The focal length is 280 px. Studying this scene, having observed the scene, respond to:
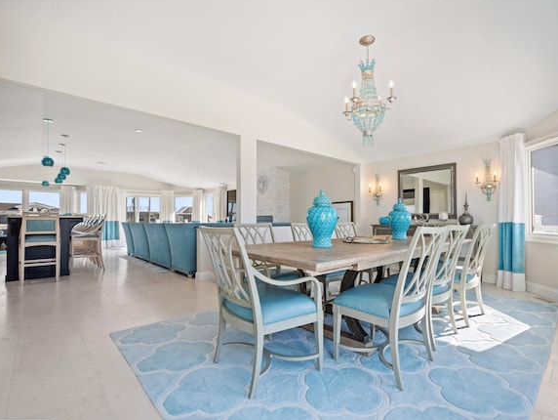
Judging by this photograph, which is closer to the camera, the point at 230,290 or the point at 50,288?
the point at 230,290

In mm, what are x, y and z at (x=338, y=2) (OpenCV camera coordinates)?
(514, -1789, 2419)

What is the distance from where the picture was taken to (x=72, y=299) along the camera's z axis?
10.5 ft

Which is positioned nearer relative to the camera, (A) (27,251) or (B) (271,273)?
(B) (271,273)

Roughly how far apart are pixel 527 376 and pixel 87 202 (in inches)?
435

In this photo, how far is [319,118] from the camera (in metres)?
4.39

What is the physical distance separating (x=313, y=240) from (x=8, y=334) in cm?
245

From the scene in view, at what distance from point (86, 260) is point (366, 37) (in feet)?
22.8

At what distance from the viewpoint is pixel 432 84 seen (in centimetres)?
324

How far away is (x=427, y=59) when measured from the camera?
115 inches

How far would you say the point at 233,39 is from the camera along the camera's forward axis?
9.46 ft

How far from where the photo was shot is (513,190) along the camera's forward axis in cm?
354

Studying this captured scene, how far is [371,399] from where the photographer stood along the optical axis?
4.47 ft

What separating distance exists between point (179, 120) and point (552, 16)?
3535 mm

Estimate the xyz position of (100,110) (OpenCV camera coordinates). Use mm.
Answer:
(-2759, -1537, 4496)

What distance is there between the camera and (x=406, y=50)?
2.87 meters

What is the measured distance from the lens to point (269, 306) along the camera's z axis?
149 cm

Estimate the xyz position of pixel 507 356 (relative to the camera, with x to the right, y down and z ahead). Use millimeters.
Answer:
(1503, 957, 1760)

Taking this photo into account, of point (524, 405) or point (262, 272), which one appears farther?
point (262, 272)

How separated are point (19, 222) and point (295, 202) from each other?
5353mm

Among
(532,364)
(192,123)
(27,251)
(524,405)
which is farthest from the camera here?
(27,251)

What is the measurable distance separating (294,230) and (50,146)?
21.1 ft

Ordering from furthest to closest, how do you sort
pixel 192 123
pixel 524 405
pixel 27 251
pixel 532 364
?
1. pixel 27 251
2. pixel 192 123
3. pixel 532 364
4. pixel 524 405
